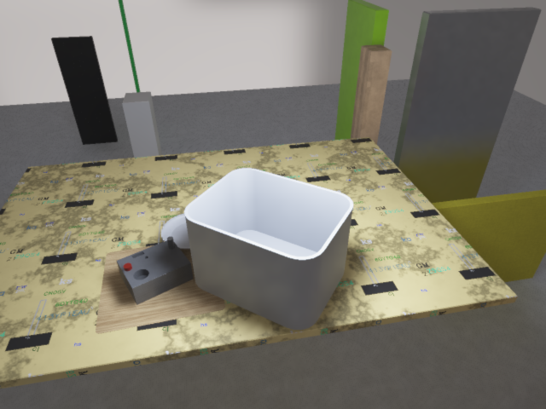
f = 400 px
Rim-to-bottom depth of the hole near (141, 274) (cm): 2.4
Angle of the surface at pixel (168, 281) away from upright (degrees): 0
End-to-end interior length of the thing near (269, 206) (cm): 38.7
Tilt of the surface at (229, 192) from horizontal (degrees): 90
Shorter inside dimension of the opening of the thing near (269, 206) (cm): 30.1
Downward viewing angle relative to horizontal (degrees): 35
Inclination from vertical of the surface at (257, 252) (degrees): 0
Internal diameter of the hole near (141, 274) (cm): 4.4
